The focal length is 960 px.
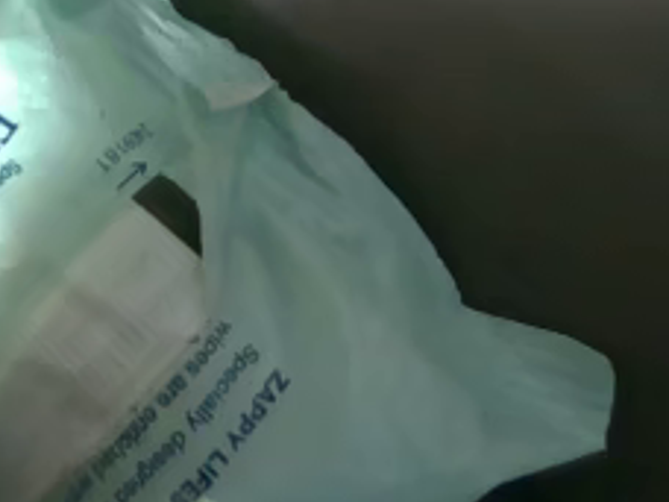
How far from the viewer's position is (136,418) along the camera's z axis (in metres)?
0.08

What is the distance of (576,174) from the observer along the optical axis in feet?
0.31

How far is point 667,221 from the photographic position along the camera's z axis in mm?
94

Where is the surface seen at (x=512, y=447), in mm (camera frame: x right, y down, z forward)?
(14, 16, 84)

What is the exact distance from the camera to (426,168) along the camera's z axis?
98mm

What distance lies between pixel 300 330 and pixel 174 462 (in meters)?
0.01

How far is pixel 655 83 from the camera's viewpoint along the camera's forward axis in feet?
0.30

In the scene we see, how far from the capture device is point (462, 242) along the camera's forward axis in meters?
0.10

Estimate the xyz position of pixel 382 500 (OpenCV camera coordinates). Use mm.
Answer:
(3, 20, 82)

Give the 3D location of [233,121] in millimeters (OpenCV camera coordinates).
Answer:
(-9, -11, 84)

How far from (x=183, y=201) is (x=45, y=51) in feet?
0.06

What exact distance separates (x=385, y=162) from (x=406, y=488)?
0.03 meters

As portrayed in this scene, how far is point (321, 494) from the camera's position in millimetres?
81

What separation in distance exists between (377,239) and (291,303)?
0.01 metres

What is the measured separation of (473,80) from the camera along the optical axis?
9.5cm

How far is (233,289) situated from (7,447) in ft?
0.08

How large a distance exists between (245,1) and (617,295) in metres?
0.05

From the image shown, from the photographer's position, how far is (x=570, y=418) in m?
0.09
